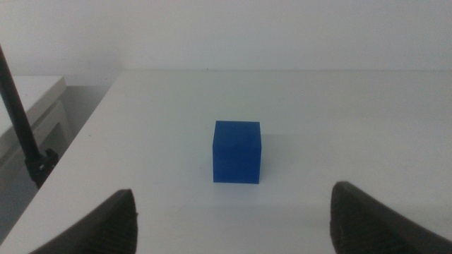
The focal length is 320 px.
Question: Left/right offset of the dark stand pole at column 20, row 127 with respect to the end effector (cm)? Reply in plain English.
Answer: The TCP must translate sideways to align with the dark stand pole at column 20, row 127, by 28.3 centimetres left.

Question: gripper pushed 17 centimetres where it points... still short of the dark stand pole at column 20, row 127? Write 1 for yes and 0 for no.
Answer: 1

